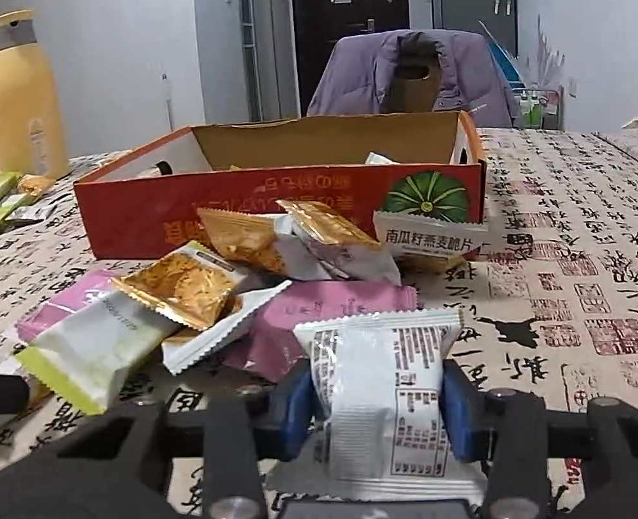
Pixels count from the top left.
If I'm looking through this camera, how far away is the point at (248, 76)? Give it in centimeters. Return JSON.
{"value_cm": 358.8}
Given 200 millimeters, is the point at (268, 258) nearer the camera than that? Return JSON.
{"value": false}
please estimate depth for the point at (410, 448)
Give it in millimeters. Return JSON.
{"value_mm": 113}
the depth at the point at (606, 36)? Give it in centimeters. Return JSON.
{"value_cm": 125.0}
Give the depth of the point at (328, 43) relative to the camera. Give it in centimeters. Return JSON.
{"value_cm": 447.0}
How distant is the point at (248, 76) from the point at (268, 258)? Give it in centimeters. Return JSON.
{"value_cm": 367.9}
